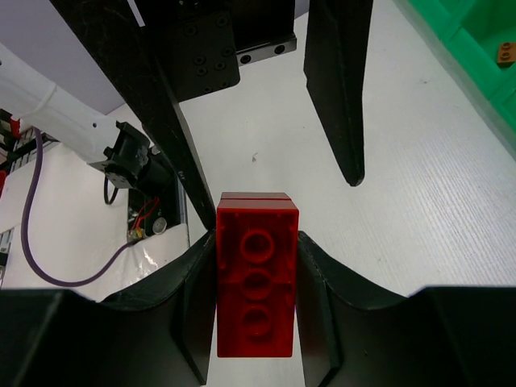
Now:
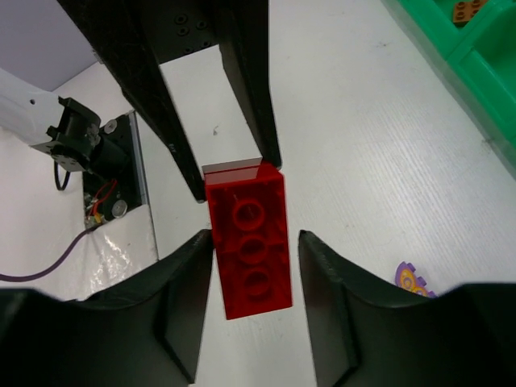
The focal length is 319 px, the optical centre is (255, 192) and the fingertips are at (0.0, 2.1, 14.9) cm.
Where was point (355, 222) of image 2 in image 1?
[387, 256]
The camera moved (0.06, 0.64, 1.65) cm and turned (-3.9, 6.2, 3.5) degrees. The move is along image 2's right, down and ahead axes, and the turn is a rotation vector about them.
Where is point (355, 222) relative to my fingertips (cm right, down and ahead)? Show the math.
In image 1: (387, 256)
Lens distortion: small
Without the rotation = (387, 256) rotated by (3.9, -6.2, -3.5) degrees = (350, 225)
Shift in x = 350 - 355 = -5 px, too small to triangulate
Estimated depth ~ 37.2 cm
Right of the camera = (x - centre x) * depth / focal length = (355 - 255) * 37.2 / 319 = 11.7 cm
Down from the camera = (y - centre y) * depth / focal length = (222 - 192) * 37.2 / 319 = 3.5 cm
Offset = (right, down, depth) - fingertips = (11.7, 3.5, 37.2) - (0.0, 2.1, 14.9) = (11.7, 1.4, 22.3) cm
If I closed now, would that point be between the fingertips? no
